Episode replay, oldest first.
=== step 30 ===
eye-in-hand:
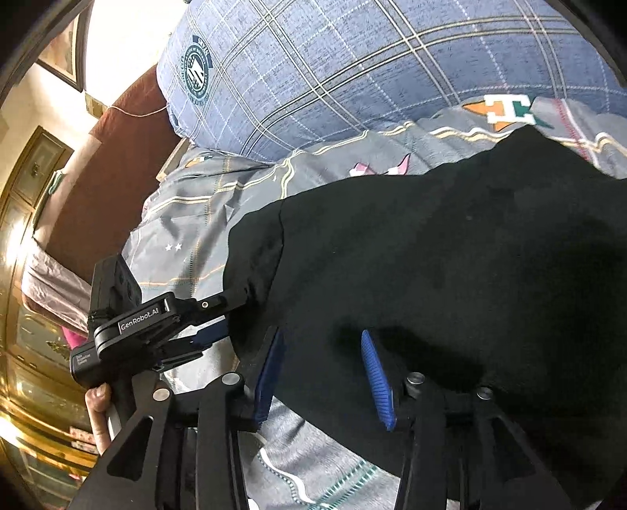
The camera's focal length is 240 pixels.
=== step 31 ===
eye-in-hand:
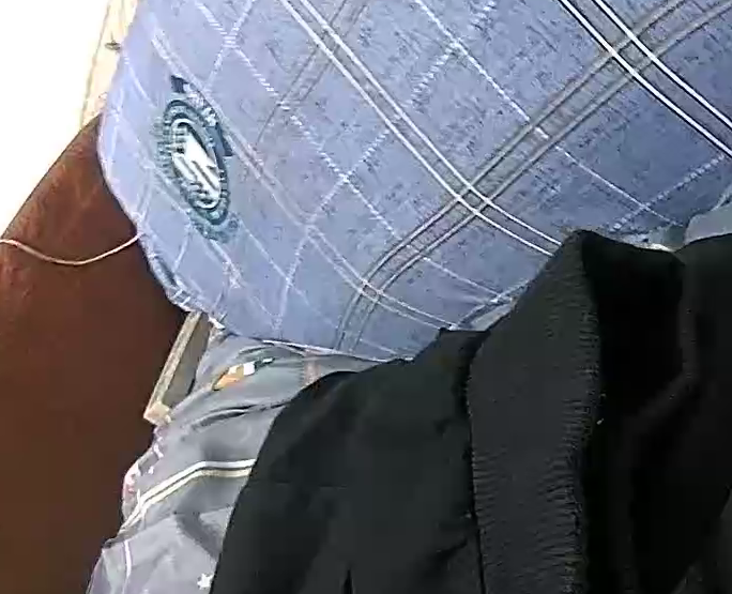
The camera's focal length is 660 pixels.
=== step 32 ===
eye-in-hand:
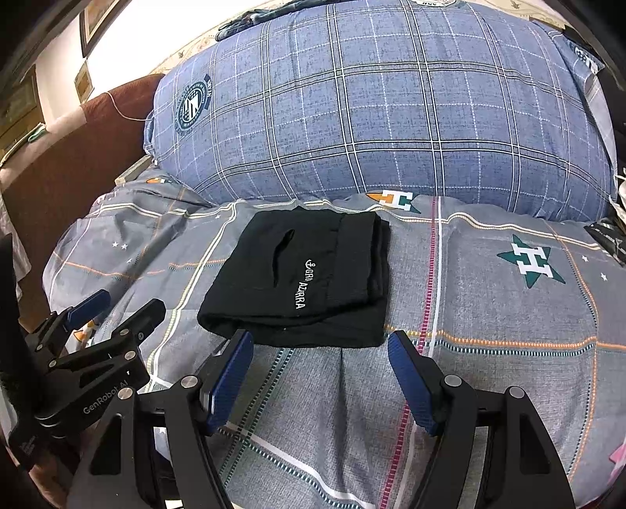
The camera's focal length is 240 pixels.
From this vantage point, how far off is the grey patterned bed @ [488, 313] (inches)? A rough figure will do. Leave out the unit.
8
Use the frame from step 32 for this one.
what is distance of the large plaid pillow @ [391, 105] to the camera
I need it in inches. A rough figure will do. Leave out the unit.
13
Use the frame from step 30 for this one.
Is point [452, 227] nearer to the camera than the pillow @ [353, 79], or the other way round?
point [452, 227]
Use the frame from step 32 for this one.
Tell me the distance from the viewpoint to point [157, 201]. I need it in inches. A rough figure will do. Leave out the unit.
20
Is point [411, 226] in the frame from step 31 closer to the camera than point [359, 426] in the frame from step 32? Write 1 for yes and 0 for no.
0
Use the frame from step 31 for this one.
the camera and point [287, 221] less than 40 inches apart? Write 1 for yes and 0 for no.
1
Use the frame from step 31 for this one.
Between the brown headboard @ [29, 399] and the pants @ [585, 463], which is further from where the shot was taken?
brown headboard
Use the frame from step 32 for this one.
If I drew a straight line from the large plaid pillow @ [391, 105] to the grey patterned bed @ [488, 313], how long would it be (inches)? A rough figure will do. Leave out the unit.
14
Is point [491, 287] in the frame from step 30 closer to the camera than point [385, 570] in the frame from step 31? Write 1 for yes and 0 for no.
1
